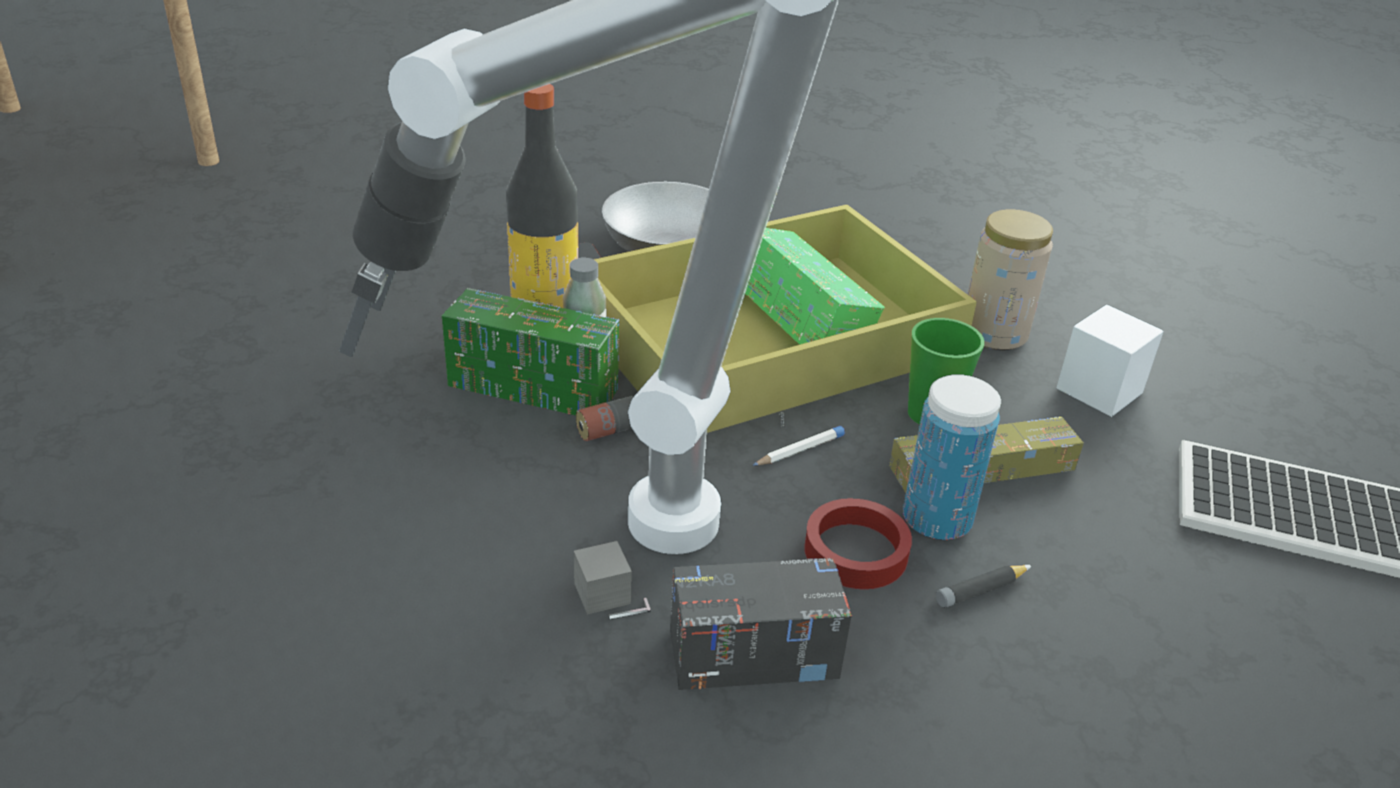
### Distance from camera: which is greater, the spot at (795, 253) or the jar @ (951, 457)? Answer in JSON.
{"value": "spot at (795, 253)"}

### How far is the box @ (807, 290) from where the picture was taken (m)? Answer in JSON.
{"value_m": 1.33}

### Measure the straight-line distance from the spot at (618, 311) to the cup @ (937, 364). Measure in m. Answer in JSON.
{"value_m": 0.35}

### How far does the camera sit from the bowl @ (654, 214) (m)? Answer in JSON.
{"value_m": 1.59}

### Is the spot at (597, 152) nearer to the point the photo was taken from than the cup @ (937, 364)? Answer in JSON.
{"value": false}

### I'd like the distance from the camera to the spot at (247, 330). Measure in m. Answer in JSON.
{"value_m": 1.35}

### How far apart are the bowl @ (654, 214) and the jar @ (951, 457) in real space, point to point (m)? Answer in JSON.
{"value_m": 0.68}

